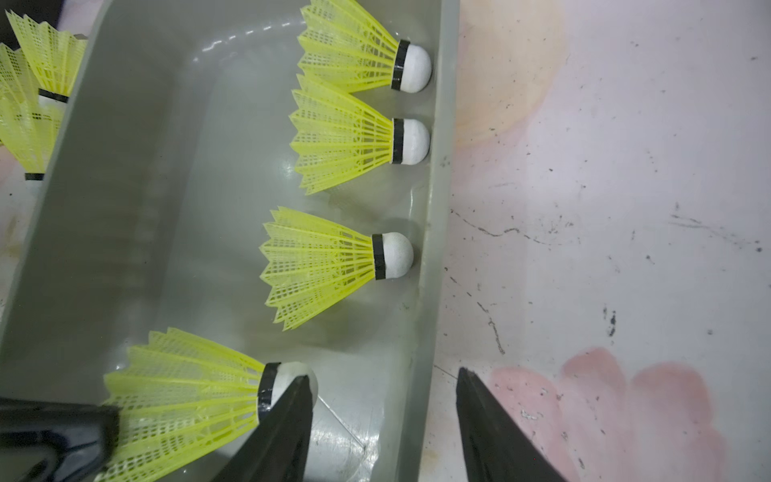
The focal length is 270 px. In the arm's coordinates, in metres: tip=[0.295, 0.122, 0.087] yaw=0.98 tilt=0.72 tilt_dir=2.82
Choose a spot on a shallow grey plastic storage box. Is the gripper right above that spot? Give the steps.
Shallow grey plastic storage box: at (434, 209)
Where the gripper would land: (409, 354)
Offset right in the picture ~ 0.020 m
Offset up in the picture ~ 0.064 m
Picture right, in the arm's axes = (cos(yaw), sin(yaw)) = (cos(0.98), sin(0.98)) = (0.557, 0.830)
Picture up, in the arm's axes = (-sin(yaw), cos(yaw)) = (-0.830, 0.557)
Move = offset right * picture right + offset up * picture up = 0.020 * (0.557, 0.830) + 0.064 * (-0.830, 0.557) = (-0.042, 0.052) m
Goal = tip + move = (0.295, 0.122) + (-0.042, 0.052) = (0.253, 0.174) m
Length of the move = sqrt((-0.042)**2 + 0.052**2) = 0.067 m
Lined up (within 0.02 m)? 0.067 >= 0.02, so no
